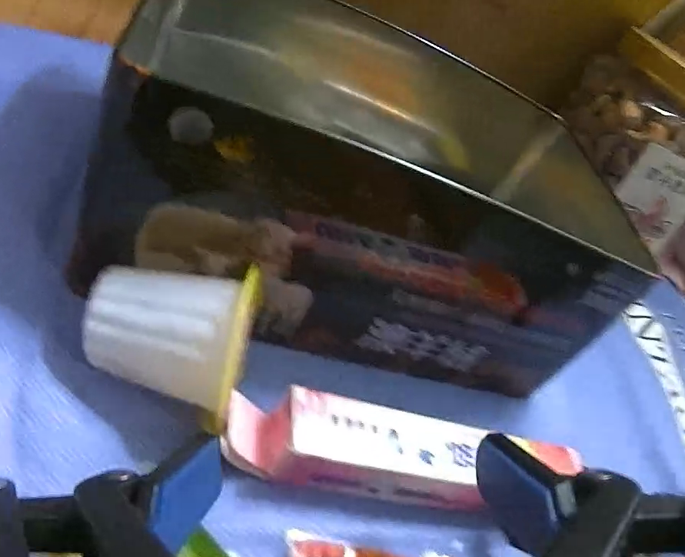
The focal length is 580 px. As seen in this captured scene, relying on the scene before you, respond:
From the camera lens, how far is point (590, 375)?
27.3 centimetres

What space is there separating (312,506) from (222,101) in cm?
11.2

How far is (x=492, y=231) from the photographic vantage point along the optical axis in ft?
0.526

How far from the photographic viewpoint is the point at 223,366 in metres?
0.138

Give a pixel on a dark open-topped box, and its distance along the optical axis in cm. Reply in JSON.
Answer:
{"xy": [344, 245], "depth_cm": 15.9}

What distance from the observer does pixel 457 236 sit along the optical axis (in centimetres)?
16.1

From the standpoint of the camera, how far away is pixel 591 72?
31.9 centimetres

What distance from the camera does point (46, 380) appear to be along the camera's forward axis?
141 mm

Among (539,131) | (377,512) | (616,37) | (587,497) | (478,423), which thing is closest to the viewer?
(587,497)

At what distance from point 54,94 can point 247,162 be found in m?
0.136

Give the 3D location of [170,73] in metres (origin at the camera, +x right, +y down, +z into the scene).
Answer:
(-0.040, -0.048, 0.124)

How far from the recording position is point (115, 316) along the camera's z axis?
139mm

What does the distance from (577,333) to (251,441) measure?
0.128 m

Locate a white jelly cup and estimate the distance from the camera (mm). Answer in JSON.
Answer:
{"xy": [166, 338], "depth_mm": 139}

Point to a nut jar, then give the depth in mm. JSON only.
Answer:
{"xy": [651, 145], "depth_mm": 284}

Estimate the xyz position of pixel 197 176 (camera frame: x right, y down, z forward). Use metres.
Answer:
(-0.036, -0.025, 0.138)

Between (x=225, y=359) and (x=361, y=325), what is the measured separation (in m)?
0.059

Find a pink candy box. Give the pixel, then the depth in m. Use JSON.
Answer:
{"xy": [374, 460], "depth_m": 0.145}

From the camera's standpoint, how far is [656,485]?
23.3cm

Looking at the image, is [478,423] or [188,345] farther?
[478,423]

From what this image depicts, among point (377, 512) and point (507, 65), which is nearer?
point (377, 512)
